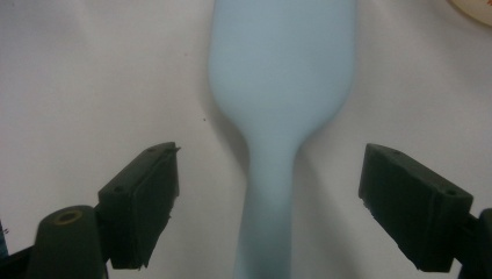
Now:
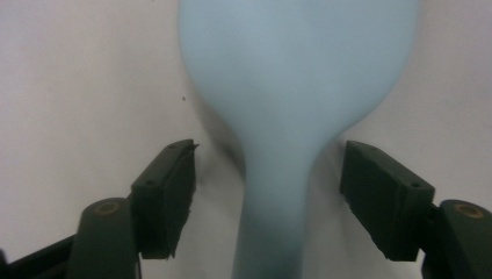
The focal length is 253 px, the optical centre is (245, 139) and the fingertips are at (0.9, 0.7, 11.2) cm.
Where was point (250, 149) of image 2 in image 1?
[253, 143]
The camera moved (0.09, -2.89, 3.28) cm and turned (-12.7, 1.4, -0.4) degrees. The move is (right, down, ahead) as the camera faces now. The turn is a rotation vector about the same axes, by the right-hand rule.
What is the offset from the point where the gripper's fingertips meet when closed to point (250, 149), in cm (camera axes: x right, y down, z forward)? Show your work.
Match in image 1: (253, 143)
Lens distortion: small
Without the rotation = (253, 143) rotated by (12.7, -1.4, 0.4) degrees = (247, 86)
Disparity in y = 86 - 149 = -63 px
Pixels from centre = 86 - 139 = -53 px
Depth = (focal length · move down - pixels from centre · move ahead) / disparity = (253 · (-2.89) - (-53) · 3.28) / (-63) = (-731.17 - (-173.84)) / (-63) = -557.33 / (-63) = 8.8 cm
Right of the camera = (x - centre x) · depth / focal length = (250 - 245) · 8.8 / 253 = 0.2 cm
Down from the camera = (y - centre y) · depth / focal length = (149 - 139) · 8.8 / 253 = 0.3 cm
Offset = (right, down, depth) - fingertips = (0.2, 0.3, 8.8) - (0.9, 0.7, 11.2) = (-0.7, -0.4, -2.4) cm
If I closed now, would that point be between the fingertips? maybe
